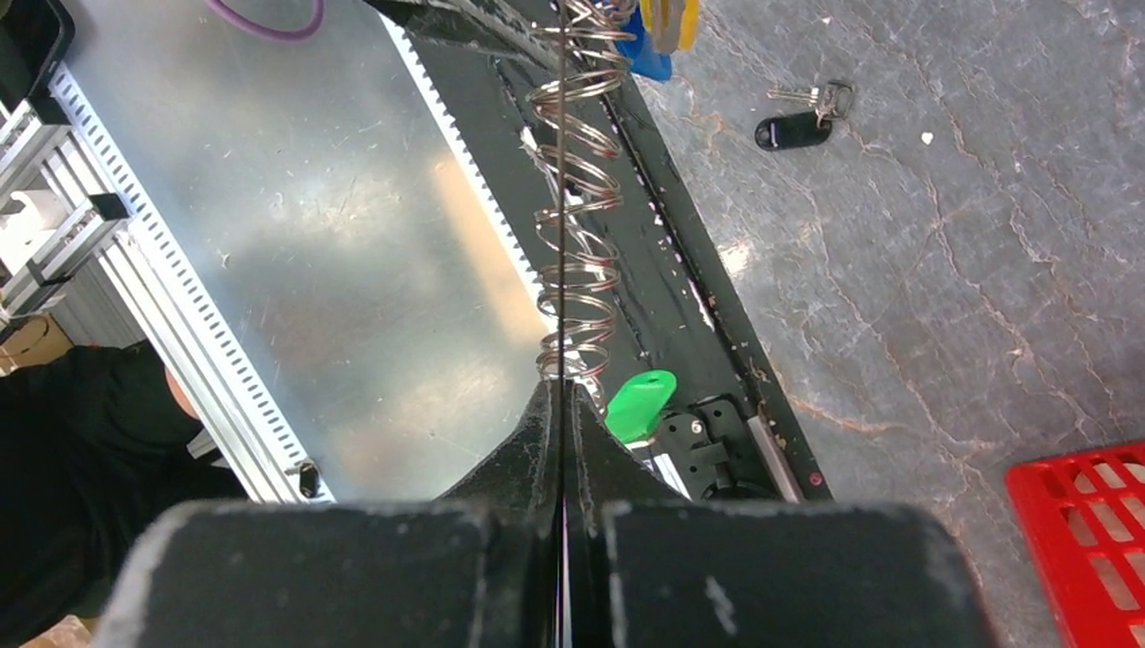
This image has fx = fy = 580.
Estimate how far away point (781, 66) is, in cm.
38.2
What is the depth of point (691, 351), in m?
0.463
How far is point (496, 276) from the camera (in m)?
0.497
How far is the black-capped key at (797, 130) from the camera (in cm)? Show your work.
True size ≈ 4.8 cm
Edges: (755, 136), (831, 126)
Size in the image = √((831 − 755)² + (136 − 126)²) = 77 px
Depth = focal length × true size / size in the image = 580 × 4.8 / 77 = 36.2 cm
